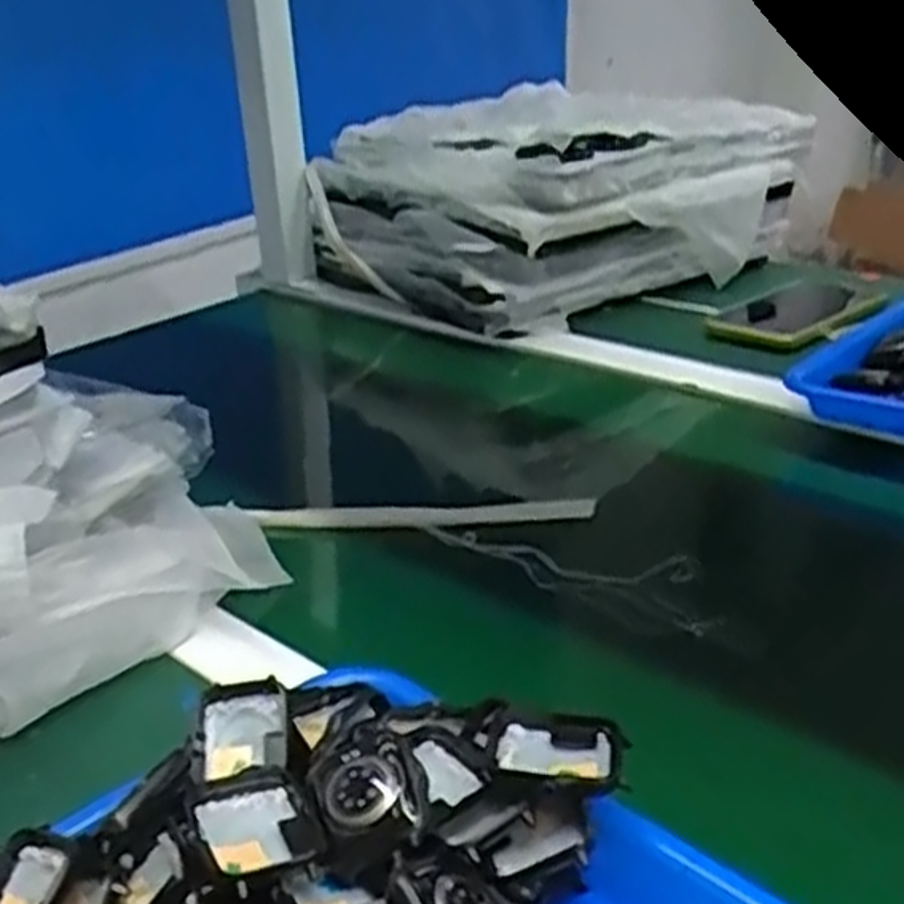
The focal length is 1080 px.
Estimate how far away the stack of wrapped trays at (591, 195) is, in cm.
99.8
